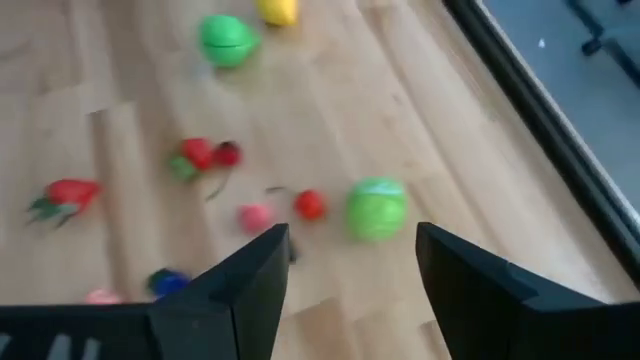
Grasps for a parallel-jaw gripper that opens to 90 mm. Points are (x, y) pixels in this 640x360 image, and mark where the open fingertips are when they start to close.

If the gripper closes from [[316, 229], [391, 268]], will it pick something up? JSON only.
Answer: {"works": false, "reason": "slips"}

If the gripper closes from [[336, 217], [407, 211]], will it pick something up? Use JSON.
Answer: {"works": true}

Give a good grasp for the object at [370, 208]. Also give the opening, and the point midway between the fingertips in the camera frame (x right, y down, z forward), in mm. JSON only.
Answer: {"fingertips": [[337, 194], [408, 234]], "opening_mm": 68, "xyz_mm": [38, 27, 276]}

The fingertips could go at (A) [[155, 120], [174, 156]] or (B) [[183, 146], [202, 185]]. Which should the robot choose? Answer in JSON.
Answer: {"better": "B", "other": "misses"}

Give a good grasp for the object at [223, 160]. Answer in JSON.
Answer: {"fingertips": [[197, 128], [213, 192]]}

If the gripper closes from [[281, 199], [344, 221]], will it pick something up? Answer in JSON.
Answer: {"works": false, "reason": "blocked"}

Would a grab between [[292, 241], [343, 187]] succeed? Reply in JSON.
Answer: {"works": false, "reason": "blocked"}

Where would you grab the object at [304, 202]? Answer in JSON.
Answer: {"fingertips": [[295, 223], [320, 190]]}

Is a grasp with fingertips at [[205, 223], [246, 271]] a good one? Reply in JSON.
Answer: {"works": false, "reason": "misses"}

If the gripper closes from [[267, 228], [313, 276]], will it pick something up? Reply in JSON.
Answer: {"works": false, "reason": "misses"}

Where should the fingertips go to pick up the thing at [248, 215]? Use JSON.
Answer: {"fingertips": [[245, 198], [264, 240]]}

